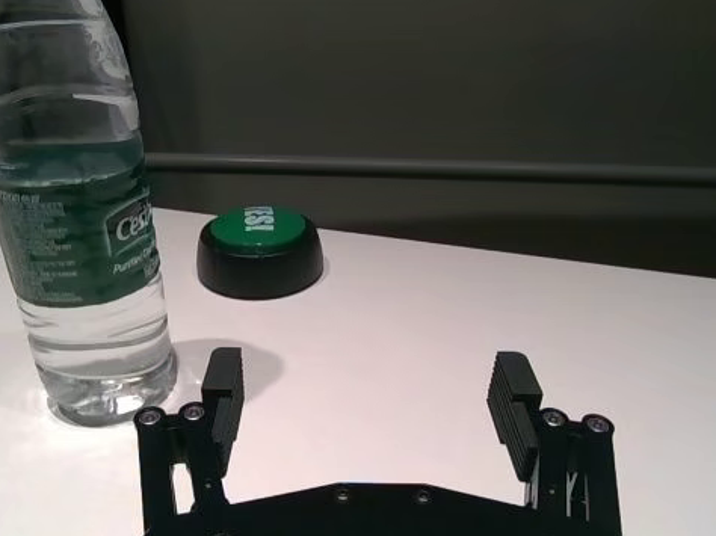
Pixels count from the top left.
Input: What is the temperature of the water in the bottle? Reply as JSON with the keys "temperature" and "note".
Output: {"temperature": null, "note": "The photo can't show how warm or cold the water is, so I can't tell."}
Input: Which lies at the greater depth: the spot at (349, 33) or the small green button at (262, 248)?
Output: My answer is the spot at (349, 33).
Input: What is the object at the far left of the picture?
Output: A plastic water bottle
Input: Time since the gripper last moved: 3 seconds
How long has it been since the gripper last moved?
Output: 3 seconds
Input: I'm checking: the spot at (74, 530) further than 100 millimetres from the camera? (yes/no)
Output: yes
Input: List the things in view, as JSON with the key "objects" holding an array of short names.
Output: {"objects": ["water bottle", "push button", "white table", "gripper", "dark panel"]}
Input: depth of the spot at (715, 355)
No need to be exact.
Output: About 345 millimetres.
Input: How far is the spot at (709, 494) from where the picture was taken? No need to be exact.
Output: Close to 257 millimetres.
